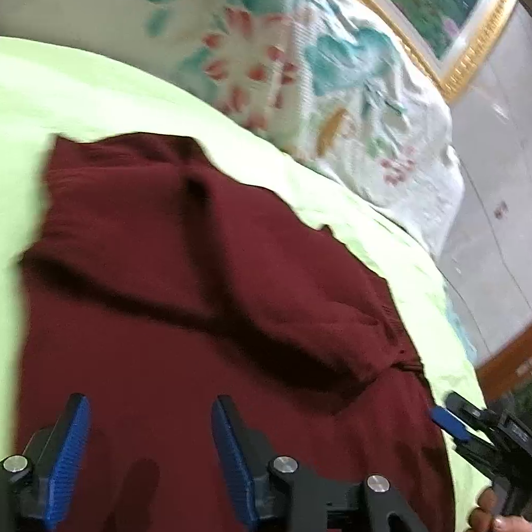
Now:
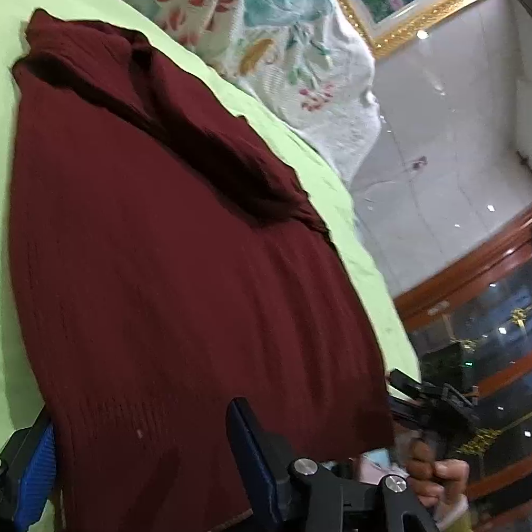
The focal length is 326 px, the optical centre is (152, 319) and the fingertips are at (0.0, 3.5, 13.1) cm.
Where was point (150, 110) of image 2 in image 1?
[209, 295]
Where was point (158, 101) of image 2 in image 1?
[219, 278]
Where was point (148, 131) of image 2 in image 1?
[206, 330]
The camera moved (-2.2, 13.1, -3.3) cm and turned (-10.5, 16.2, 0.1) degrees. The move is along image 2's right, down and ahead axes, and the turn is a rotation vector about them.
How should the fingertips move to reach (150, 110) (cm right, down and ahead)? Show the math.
Same point in image 1: (209, 295)
Lens distortion: too large to triangulate
Depth by eye ≈ 24.6 cm
Right of the camera ≈ -0.1 cm
Down from the camera ≈ -18.5 cm
Offset = (right, down, depth) - fingertips = (-0.1, -18.5, 24.6) - (0.0, 3.5, 13.1) = (-0.1, -22.0, 11.5) cm
Between the fingers? no
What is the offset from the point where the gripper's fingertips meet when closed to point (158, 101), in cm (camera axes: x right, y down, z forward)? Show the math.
Same point in image 1: (219, 278)
Lens distortion: too large to triangulate
Depth by eye ≈ 24.6 cm
Right of the camera ≈ 0.6 cm
Down from the camera ≈ -19.5 cm
Offset = (right, down, depth) - fingertips = (0.6, -19.5, 24.6) - (0.0, 3.5, 13.1) = (0.6, -23.0, 11.5) cm
Between the fingers? no
